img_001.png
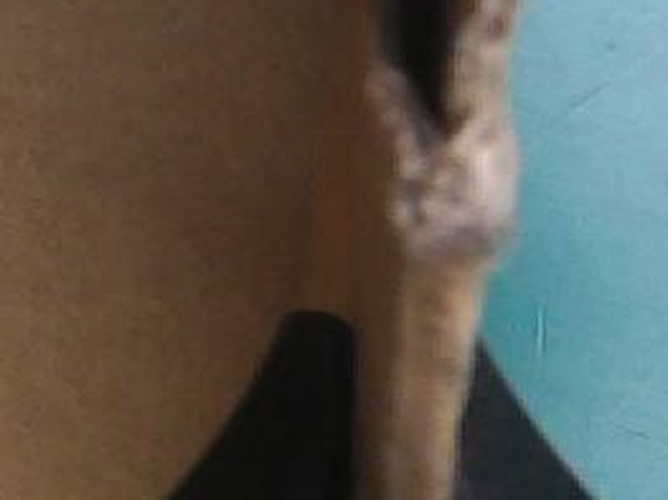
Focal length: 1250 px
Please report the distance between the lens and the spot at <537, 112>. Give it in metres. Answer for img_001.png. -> 0.238 m
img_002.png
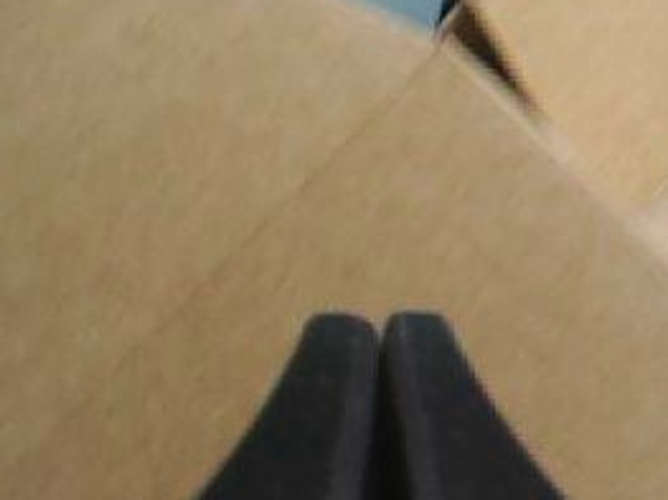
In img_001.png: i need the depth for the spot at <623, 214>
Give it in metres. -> 0.240 m
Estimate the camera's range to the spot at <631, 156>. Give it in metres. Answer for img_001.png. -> 0.238 m
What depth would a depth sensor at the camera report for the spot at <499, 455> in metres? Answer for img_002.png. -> 0.094 m
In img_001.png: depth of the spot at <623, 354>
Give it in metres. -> 0.243 m
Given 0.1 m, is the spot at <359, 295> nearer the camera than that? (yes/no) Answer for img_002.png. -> no
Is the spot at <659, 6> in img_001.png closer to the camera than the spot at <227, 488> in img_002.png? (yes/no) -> no
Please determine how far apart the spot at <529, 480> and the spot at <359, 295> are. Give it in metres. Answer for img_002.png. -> 0.178 m
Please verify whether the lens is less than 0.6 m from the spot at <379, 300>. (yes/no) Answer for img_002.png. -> yes
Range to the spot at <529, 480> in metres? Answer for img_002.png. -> 0.091 m
